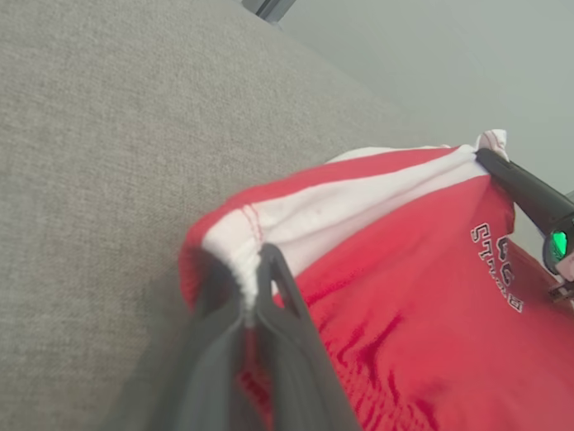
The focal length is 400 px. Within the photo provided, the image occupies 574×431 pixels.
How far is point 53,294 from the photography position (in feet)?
0.327

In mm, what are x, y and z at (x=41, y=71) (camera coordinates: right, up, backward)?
(-86, 50, -136)

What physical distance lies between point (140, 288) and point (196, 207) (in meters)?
0.043

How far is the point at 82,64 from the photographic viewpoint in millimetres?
151

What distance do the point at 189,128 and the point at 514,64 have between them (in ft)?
2.553

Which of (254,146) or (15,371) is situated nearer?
(15,371)

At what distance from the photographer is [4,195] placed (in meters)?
0.104

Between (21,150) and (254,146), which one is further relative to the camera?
(254,146)

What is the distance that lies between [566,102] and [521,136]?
0.102m

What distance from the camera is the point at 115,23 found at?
179 millimetres

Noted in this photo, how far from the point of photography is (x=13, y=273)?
96 millimetres

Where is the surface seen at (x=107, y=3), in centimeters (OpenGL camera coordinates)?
(-8.3, 9.9, -18.4)

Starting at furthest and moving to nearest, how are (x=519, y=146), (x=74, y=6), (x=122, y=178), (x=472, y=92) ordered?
(x=519, y=146), (x=472, y=92), (x=74, y=6), (x=122, y=178)

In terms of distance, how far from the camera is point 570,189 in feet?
3.647

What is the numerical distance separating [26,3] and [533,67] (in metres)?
0.853

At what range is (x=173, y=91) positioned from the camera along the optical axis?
0.181 metres

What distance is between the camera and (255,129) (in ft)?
0.680

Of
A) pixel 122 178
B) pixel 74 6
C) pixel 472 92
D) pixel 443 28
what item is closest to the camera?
pixel 122 178

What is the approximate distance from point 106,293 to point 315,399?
73 millimetres

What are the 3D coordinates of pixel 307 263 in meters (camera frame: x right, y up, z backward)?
(0.007, -0.017, -0.145)

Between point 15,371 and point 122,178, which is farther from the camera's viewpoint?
point 122,178

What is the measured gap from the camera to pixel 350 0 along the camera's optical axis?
616mm
